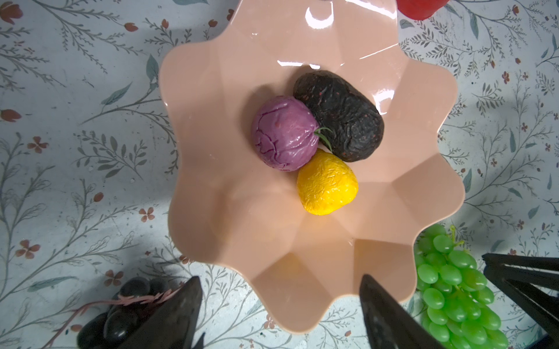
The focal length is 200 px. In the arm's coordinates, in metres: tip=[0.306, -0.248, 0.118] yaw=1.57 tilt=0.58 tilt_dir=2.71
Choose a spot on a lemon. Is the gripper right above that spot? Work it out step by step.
Lemon: pixel (327, 179)
Spot straight below the gripper: (256, 247)
Error right in the image ≈ 0.055 m
Error up in the image ≈ 0.050 m
Image right, in the arm's axes = (cos(yaw), sin(yaw)) = (cos(1.57), sin(1.57)) = (0.001, 1.000)
Image up, in the arm's axes = (-sin(yaw), cos(yaw)) = (-1.000, 0.001)
Move = error right × image right + error up × image up = 0.055 × (0.001, 1.000) + 0.050 × (-1.000, 0.001) = (-0.050, 0.055) m
New position = tip + move = (0.306, -0.248) + (-0.050, 0.055) = (0.256, -0.193) m
Distance to move = √((-0.050)² + 0.055²) = 0.074 m
Lined up (within 0.02 m)? 0.074 ≥ 0.02, so no
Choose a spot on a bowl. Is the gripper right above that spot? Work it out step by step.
Bowl: pixel (241, 224)
Spot straight below the gripper: (256, 247)
Error right in the image ≈ -0.011 m
Error up in the image ≈ 0.017 m
Image right, in the arm's axes = (cos(yaw), sin(yaw)) = (cos(1.57), sin(1.57)) = (0.001, 1.000)
Image up, in the arm's axes = (-sin(yaw), cos(yaw)) = (-1.000, 0.001)
Move = error right × image right + error up × image up = -0.011 × (0.001, 1.000) + 0.017 × (-1.000, 0.001) = (-0.017, -0.011) m
New position = tip + move = (0.306, -0.248) + (-0.017, -0.011) = (0.289, -0.259) m
Distance to move = √((-0.017)² + (-0.011)²) = 0.02025 m
Lined up (within 0.02 m)? 0.02025 ≥ 0.02, so no
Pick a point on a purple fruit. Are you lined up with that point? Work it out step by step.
Purple fruit: pixel (284, 124)
Spot straight below the gripper: (256, 247)
Error right in the image ≈ 0.017 m
Error up in the image ≈ 0.088 m
Image right, in the arm's axes = (cos(yaw), sin(yaw)) = (cos(1.57), sin(1.57)) = (0.001, 1.000)
Image up, in the arm's axes = (-sin(yaw), cos(yaw)) = (-1.000, 0.001)
Move = error right × image right + error up × image up = 0.017 × (0.001, 1.000) + 0.088 × (-1.000, 0.001) = (-0.088, 0.017) m
New position = tip + move = (0.306, -0.248) + (-0.088, 0.017) = (0.218, -0.231) m
Distance to move = √((-0.088)² + 0.017²) = 0.090 m
Lined up (within 0.02 m)? 0.090 ≥ 0.02, so no
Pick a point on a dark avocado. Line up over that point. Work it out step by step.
Dark avocado: pixel (342, 109)
Spot straight below the gripper: (256, 247)
Error right in the image ≈ 0.067 m
Error up in the image ≈ 0.103 m
Image right, in the arm's axes = (cos(yaw), sin(yaw)) = (cos(1.57), sin(1.57)) = (0.001, 1.000)
Image up, in the arm's axes = (-sin(yaw), cos(yaw)) = (-1.000, 0.001)
Move = error right × image right + error up × image up = 0.067 × (0.001, 1.000) + 0.103 × (-1.000, 0.001) = (-0.103, 0.067) m
New position = tip + move = (0.306, -0.248) + (-0.103, 0.067) = (0.203, -0.181) m
Distance to move = √((-0.103)² + 0.067²) = 0.123 m
Already lined up (within 0.02 m)? 0.123 ≥ 0.02, so no
